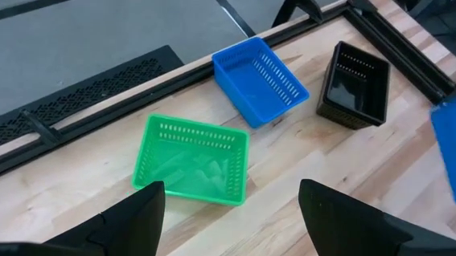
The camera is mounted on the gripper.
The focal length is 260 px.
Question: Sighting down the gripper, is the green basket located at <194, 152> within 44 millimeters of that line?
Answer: No

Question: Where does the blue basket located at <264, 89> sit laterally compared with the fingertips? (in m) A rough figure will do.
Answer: Right: 0.10 meters

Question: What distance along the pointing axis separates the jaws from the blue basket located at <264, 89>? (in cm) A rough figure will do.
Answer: 43 centimeters

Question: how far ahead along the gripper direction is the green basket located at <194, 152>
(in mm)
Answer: 312 millimeters

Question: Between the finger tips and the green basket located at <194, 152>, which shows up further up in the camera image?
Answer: The green basket located at <194, 152>

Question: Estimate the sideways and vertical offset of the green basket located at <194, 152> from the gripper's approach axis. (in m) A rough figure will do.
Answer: Left: 0.04 meters and down: 0.10 meters

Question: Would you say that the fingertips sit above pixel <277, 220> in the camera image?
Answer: Yes

